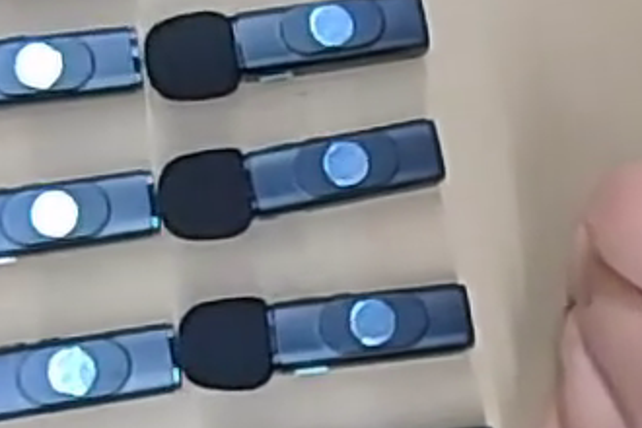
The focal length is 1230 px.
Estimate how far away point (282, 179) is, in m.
0.276
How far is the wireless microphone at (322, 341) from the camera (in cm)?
27.5
